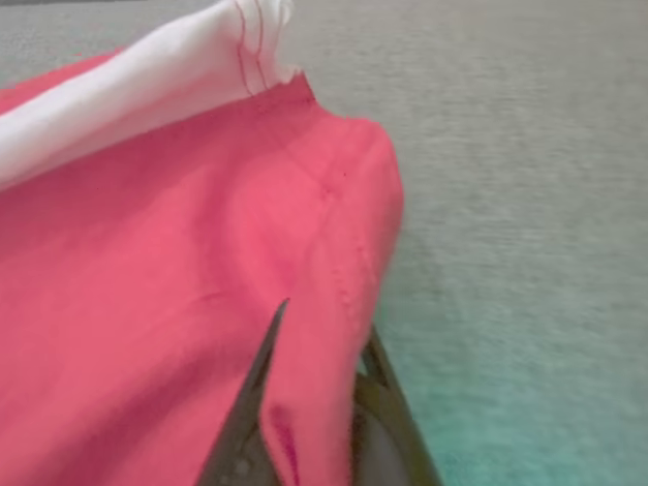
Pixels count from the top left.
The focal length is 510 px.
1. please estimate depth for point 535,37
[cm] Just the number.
17.3
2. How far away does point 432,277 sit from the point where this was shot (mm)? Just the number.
124
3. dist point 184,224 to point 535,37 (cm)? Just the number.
13.2
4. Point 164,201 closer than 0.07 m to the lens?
no
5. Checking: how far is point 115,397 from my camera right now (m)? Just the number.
0.096
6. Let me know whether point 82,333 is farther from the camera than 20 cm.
no
